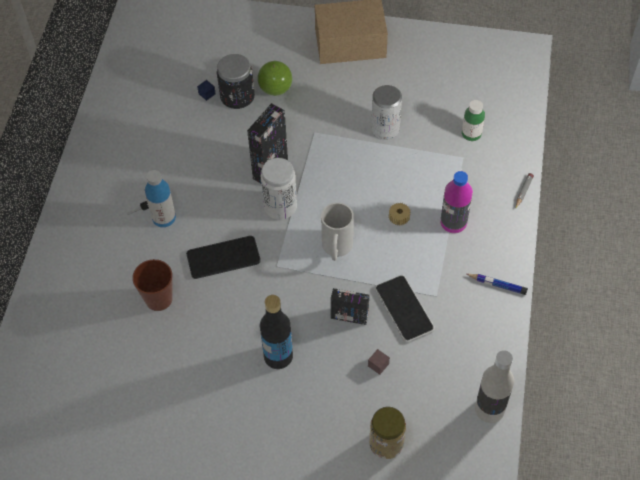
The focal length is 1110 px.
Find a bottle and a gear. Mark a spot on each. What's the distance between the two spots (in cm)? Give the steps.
Bottle: at (159, 200), depth ≈ 235.5 cm
Gear: at (399, 214), depth ≈ 242.3 cm
Offset across the image ≈ 51.4 cm
Depth offset = 242.3 − 235.5 = 6.8 cm
Distance = √(offset across the image² + depth offset²) = √(51.4² + 6.8²) = 51.8 cm
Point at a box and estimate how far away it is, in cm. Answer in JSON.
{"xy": [267, 139], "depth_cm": 237.8}
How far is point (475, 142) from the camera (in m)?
2.55
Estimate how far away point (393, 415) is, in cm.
208.2
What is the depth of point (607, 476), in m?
2.76
